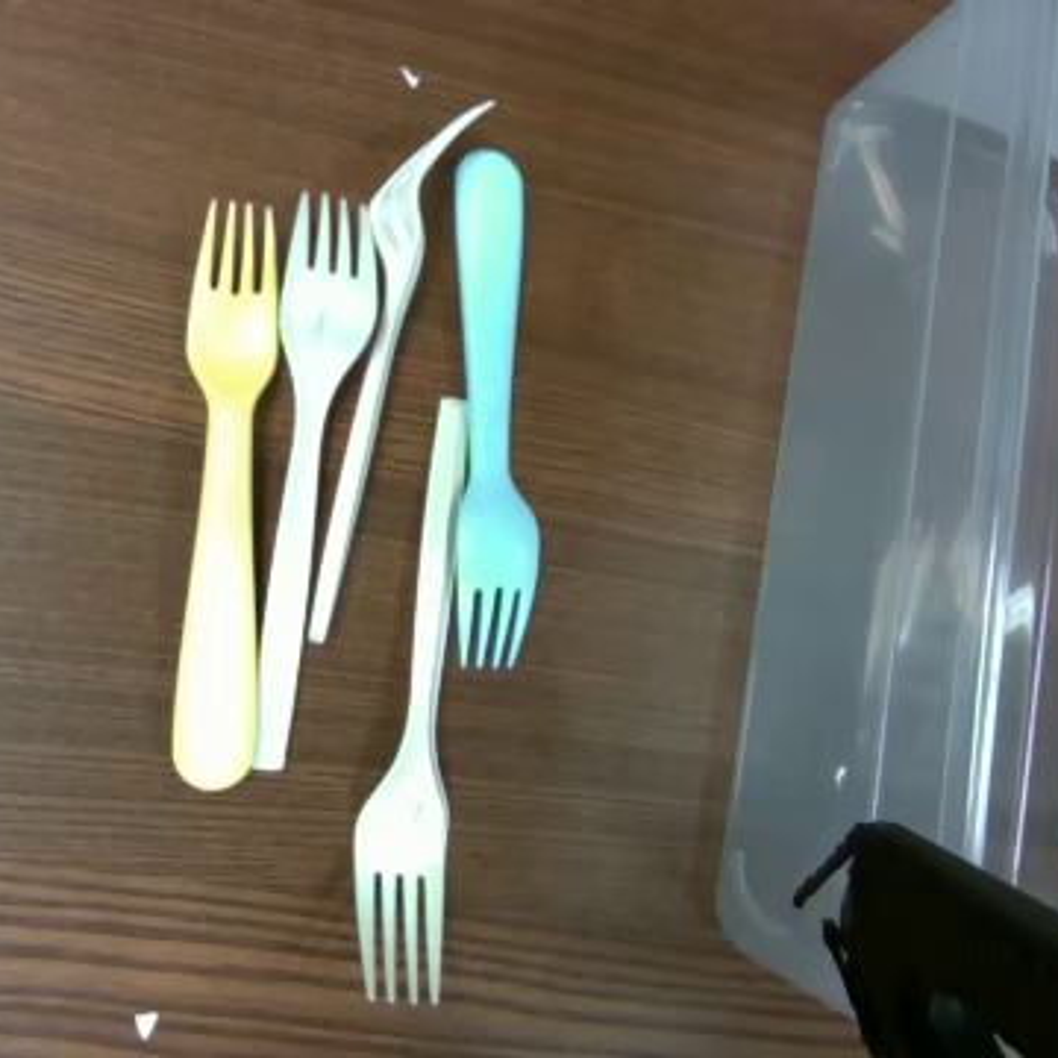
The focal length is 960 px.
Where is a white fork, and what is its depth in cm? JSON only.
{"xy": [330, 283], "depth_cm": 26.7}
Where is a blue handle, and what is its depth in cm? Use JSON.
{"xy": [489, 192], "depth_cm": 29.2}
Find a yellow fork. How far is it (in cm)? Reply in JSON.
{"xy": [233, 295], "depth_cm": 27.1}
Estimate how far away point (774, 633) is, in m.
0.30
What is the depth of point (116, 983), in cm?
24.4
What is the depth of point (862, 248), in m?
0.31
